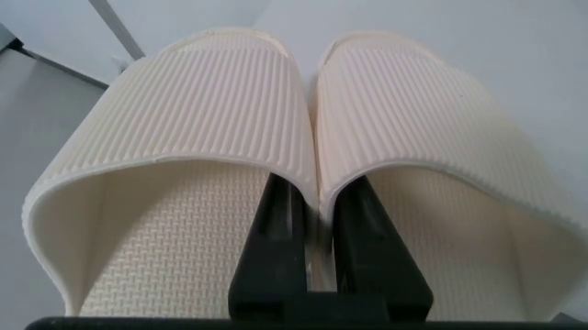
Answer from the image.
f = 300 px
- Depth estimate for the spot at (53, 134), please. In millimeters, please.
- 1376 millimeters
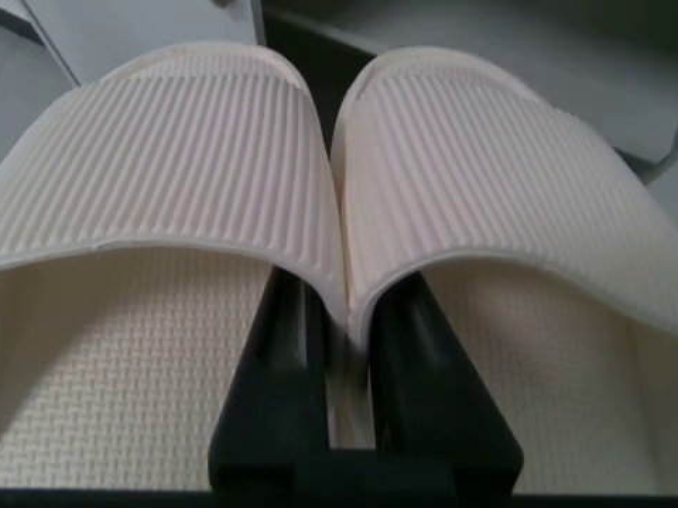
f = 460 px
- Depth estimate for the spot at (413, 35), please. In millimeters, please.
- 369 millimeters
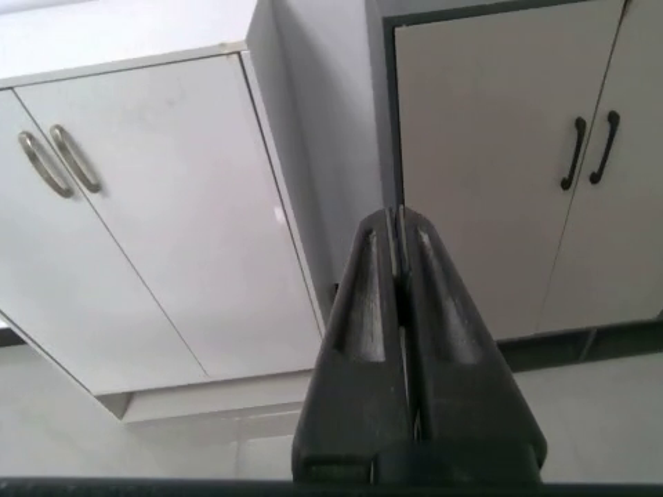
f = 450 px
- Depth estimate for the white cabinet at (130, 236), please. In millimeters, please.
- 817 millimeters
